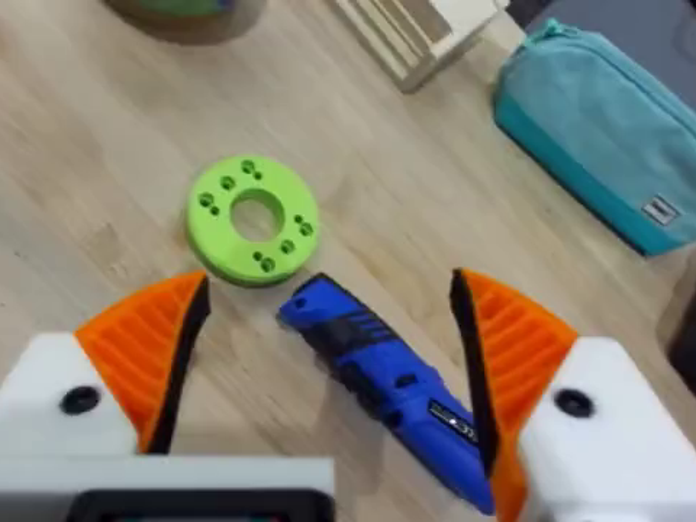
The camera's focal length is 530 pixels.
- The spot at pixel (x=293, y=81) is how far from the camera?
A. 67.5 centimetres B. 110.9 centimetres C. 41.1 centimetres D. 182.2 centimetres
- C.
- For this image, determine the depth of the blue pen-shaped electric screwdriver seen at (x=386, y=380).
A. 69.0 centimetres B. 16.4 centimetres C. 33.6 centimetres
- C.
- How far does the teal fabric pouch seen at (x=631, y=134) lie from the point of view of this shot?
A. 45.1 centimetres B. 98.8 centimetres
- A.
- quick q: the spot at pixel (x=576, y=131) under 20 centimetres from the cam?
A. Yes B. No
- B.
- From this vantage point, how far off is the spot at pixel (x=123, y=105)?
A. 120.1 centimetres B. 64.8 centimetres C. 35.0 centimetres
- C.
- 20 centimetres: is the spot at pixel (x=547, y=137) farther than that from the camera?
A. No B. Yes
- B.
